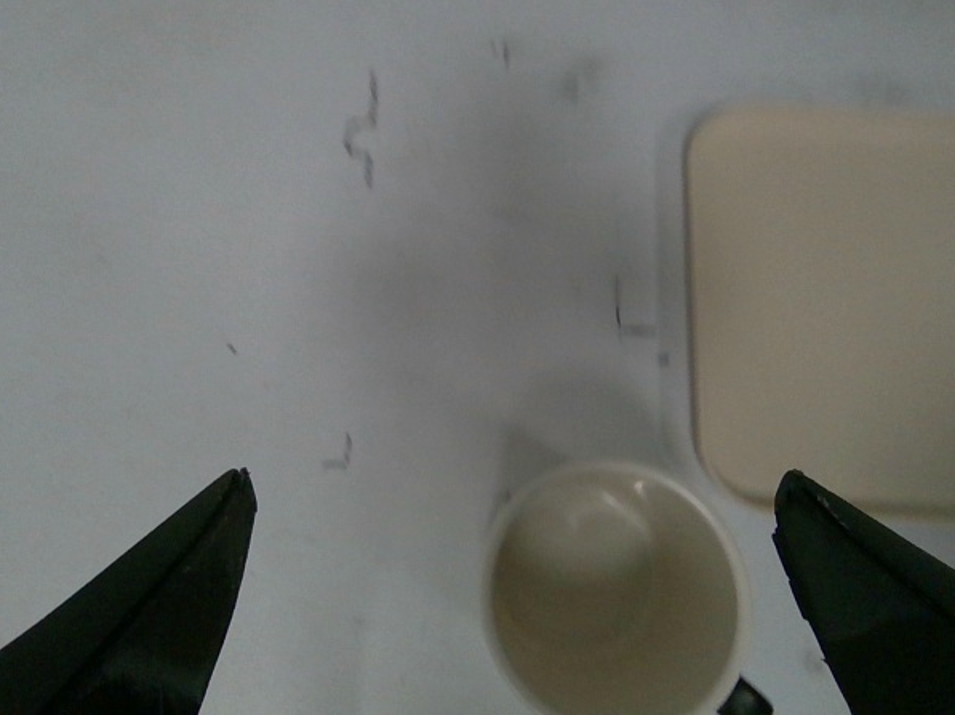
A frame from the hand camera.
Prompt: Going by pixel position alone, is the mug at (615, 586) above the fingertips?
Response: no

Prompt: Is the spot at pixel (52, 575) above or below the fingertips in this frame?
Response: below

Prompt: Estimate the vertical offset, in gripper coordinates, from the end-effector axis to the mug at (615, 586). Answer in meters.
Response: down by 0.174

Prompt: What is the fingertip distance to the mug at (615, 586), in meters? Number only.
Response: 0.222

